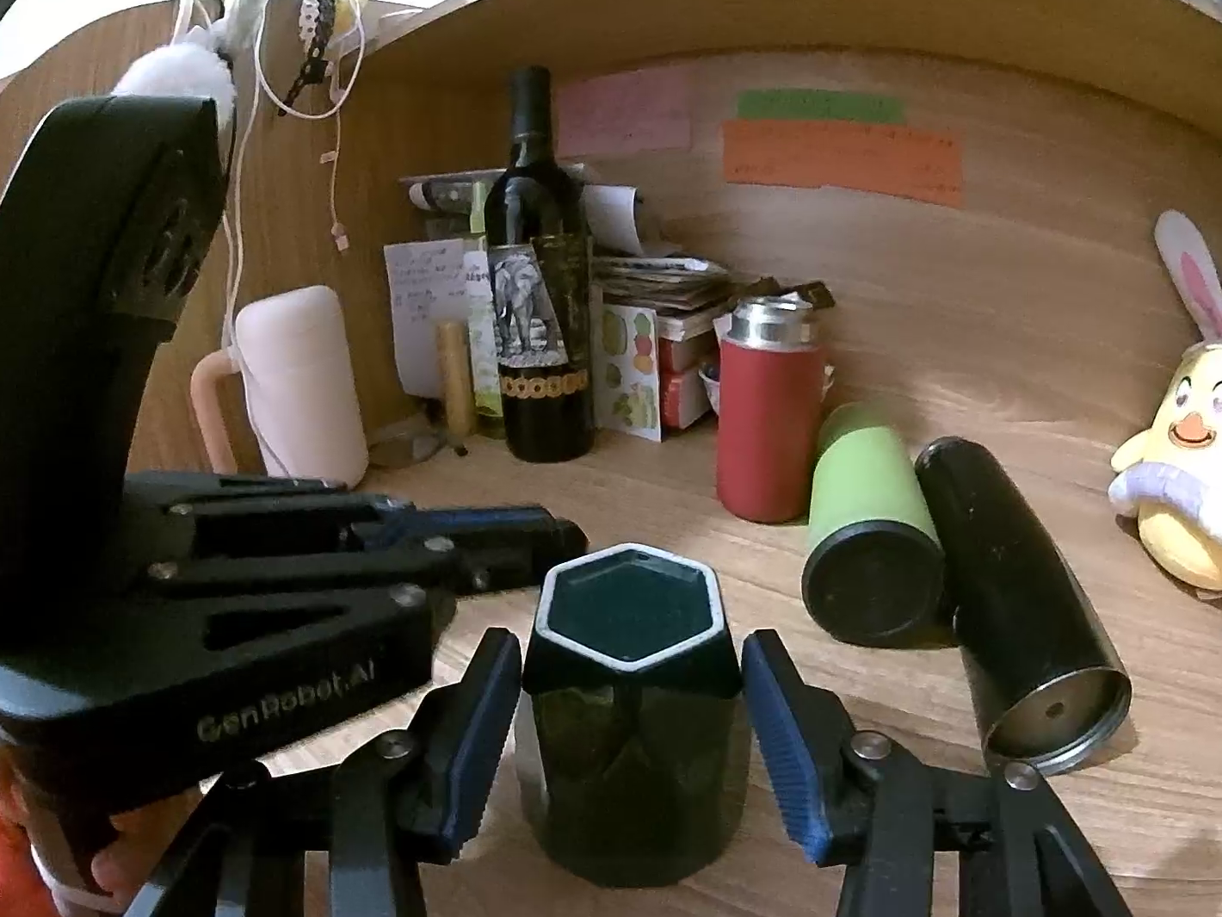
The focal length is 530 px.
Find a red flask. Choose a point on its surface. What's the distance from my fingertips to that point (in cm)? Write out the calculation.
Where the fingertips would meet: pixel (630, 658), depth ≈ 12.9 cm
Red flask: pixel (767, 409), depth ≈ 27.6 cm
Ahead = object depth - fingertip depth = 27.6 - 12.9 = 14.7 cm
Right of the fingertips ≈ 7.5 cm
Down from the fingertips ≈ -9.2 cm
Straight-line distance = √(ahead² + right² + down²) = √(14.7² + 7.5² + (-9.2)²) = 18.9 cm
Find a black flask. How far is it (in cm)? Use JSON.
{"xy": [1024, 605], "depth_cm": 15.3}
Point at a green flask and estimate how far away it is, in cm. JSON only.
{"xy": [867, 527], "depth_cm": 19.4}
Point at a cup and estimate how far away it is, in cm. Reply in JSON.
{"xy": [634, 715], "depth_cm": 10.3}
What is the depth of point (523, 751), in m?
0.127
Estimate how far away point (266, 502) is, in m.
0.116
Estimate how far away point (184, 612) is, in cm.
6.2
